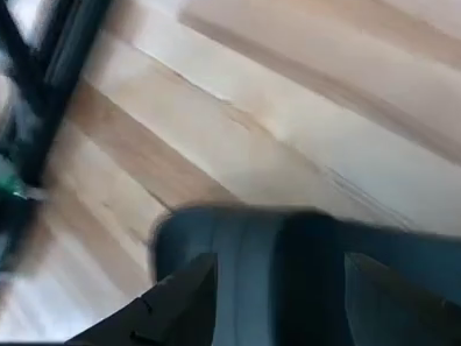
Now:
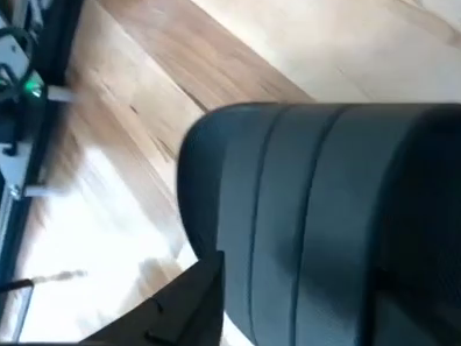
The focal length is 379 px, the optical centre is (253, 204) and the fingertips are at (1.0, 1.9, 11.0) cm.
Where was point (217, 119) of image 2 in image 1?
[181, 216]
